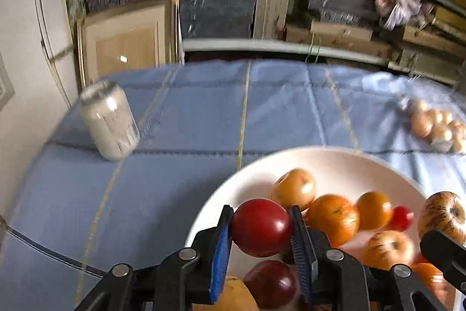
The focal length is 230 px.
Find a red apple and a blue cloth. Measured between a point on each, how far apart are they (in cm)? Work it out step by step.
Red apple: pixel (260, 227), depth ≈ 9.9 cm
Blue cloth: pixel (187, 109), depth ≈ 32.9 cm
Offset in the image plane ≈ 15.3 cm
Depth offset = 32.9 − 9.9 = 23.0 cm
Total distance = √(offset in the image plane² + depth offset²) = √(15.3² + 23.0²) = 27.6 cm
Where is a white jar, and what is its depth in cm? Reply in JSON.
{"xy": [110, 122], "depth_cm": 21.7}
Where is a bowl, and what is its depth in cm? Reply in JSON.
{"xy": [338, 163], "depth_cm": 23.4}
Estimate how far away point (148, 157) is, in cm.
26.1
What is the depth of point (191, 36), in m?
1.05
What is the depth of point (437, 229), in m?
0.09
